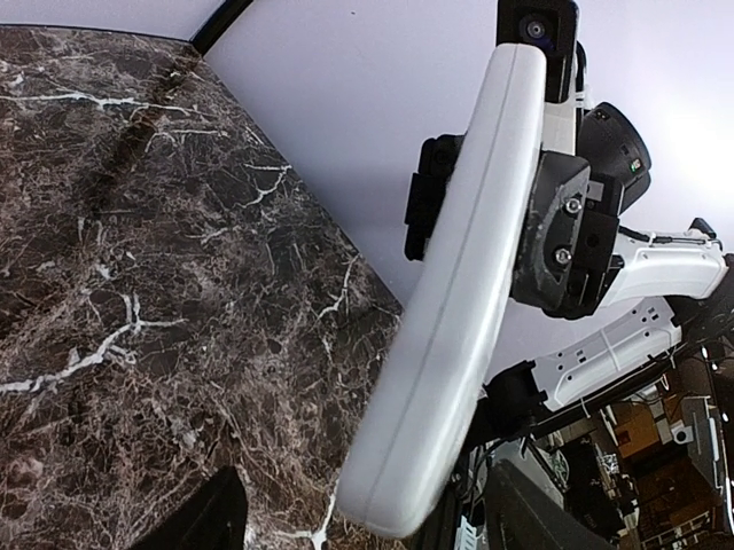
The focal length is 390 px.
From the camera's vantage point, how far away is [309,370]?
37.7 cm

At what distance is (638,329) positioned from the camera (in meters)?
0.381

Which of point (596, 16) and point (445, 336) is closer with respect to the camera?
point (445, 336)

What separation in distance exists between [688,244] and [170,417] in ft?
1.557

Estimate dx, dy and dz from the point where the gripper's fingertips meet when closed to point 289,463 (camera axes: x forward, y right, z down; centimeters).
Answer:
(20.1, -5.8, 9.8)

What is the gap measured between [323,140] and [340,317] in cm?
33.5

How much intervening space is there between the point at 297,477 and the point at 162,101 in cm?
44.2

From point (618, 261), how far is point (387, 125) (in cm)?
44.6

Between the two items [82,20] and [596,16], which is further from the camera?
[596,16]

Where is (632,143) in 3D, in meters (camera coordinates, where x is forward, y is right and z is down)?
(0.191, 0.169, -0.081)

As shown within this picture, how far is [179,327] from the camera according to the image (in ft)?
0.934

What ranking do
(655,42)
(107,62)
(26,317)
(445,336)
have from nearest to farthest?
(445,336), (26,317), (107,62), (655,42)

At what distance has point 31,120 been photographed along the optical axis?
24.2cm

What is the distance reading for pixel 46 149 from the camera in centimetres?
24.7

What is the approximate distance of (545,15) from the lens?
5.05 inches

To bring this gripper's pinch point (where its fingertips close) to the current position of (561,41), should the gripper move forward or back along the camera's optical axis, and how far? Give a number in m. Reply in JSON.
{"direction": "forward", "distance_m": 0.039}

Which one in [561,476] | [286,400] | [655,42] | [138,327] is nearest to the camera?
[138,327]

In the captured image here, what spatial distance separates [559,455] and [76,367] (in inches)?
152.32

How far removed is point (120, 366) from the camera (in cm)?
22.7

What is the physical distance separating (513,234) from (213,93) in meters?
0.578

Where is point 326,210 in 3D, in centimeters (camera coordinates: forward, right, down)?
(64.7, -5.2, -11.0)

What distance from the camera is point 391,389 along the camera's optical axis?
0.215 feet

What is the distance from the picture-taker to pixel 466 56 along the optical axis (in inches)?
20.99

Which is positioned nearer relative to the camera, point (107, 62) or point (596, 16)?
point (107, 62)

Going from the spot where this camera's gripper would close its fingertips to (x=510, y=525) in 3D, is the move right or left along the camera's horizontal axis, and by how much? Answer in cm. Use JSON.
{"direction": "right", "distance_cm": 2.7}

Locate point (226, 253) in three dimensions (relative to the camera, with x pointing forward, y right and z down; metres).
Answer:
(0.373, -0.129, -0.022)

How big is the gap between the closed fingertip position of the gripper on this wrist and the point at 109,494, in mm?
183
